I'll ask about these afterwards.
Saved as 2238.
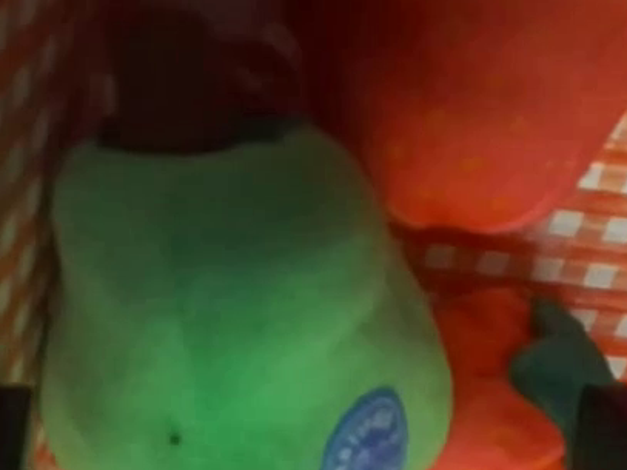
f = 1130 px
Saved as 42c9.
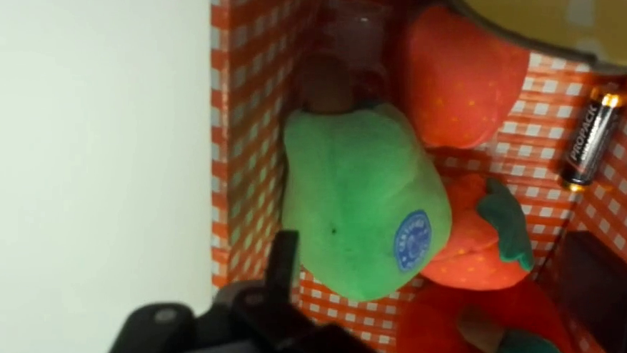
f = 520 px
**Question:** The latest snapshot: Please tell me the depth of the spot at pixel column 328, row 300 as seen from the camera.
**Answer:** 11 in.

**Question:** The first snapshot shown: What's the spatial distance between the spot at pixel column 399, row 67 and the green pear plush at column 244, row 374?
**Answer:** 2 in.

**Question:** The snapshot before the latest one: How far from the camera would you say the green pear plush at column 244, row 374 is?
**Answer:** 6 in.

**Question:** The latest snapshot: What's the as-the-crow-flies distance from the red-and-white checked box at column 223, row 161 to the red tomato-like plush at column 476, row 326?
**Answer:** 5 in.

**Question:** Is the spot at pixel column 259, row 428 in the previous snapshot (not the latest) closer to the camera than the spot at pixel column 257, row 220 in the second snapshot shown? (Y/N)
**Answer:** Y.

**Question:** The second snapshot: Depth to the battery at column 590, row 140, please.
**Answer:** 9 in.

